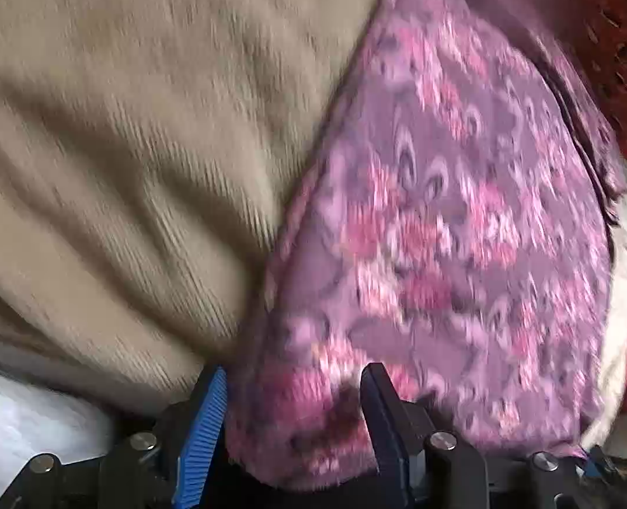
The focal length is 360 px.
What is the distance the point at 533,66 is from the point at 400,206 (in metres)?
0.28

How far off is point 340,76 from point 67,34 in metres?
0.11

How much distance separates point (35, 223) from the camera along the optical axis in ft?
0.28

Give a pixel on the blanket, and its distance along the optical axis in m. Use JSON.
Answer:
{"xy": [77, 131], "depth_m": 0.089}

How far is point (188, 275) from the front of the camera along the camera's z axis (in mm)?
104

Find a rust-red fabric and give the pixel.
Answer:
(626, 14)

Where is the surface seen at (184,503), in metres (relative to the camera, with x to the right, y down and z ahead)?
(-0.027, 0.051, 0.058)

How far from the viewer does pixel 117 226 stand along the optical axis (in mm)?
96

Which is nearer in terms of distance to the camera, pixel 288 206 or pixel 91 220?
pixel 91 220

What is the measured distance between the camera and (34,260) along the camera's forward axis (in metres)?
0.09

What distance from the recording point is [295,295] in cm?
10.9

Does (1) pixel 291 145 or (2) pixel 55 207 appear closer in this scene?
(2) pixel 55 207

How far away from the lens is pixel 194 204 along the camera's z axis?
106 millimetres

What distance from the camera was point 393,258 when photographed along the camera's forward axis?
0.13 m

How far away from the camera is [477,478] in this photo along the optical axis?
0.06m

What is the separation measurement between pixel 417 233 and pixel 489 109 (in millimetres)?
122

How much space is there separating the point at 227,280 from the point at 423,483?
0.08 metres

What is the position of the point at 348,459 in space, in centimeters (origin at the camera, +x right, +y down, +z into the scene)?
(1.3, 6.9, 10.7)
